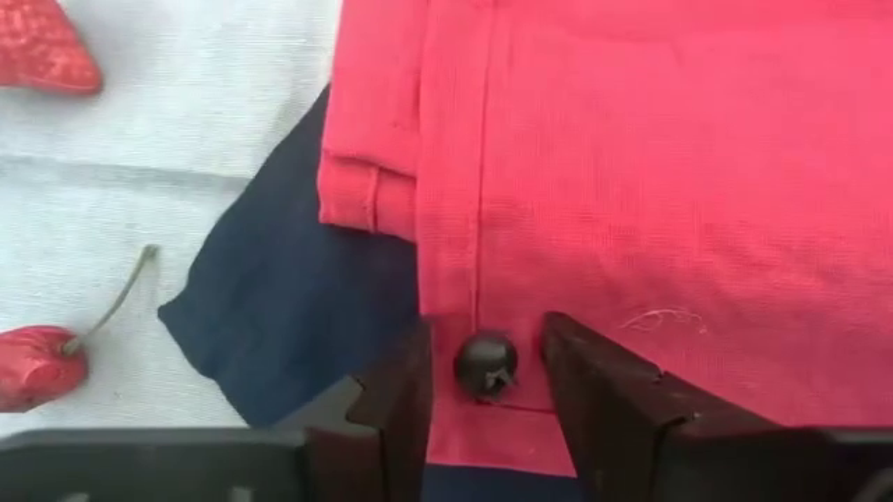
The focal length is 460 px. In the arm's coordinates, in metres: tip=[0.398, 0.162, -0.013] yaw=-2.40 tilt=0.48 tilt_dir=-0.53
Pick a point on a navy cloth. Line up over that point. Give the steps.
Navy cloth: at (293, 307)
Going straight down, the gripper lands at: (492, 331)
Error right in the image ~ -0.048 m
Error up in the image ~ 0.005 m
Image right, in the arm's axes = (cos(yaw), sin(yaw)) = (cos(-2.40), sin(-2.40)) = (-0.737, -0.675)
Image up, in the arm's axes = (-sin(yaw), cos(yaw)) = (0.675, -0.737)
Move = error right * image right + error up * image up = -0.048 * (-0.737, -0.675) + 0.005 * (0.675, -0.737) = (0.039, 0.029) m
Target = tip + move = (0.398, 0.162) + (0.039, 0.029) = (0.437, 0.191) m
Length of the move = sqrt(0.039**2 + 0.029**2) = 0.049 m
Already lined up (within 0.02 m)? 0.049 >= 0.02, so no
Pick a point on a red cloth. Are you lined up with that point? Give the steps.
Red cloth: at (621, 154)
Going straight down, the gripper lands at: (492, 331)
Error right in the image ~ 0.029 m
Error up in the image ~ 0.040 m
Image right, in the arm's axes = (cos(yaw), sin(yaw)) = (cos(-2.40), sin(-2.40)) = (-0.737, -0.675)
Image up, in the arm's axes = (-sin(yaw), cos(yaw)) = (0.675, -0.737)
Move = error right * image right + error up * image up = 0.029 * (-0.737, -0.675) + 0.040 * (0.675, -0.737) = (0.006, -0.049) m
Target = tip + move = (0.398, 0.162) + (0.006, -0.049) = (0.404, 0.113) m
Length of the move = sqrt(0.006**2 + (-0.049)**2) = 0.049 m
Lined up (within 0.02 m)? 0.049 >= 0.02, so no
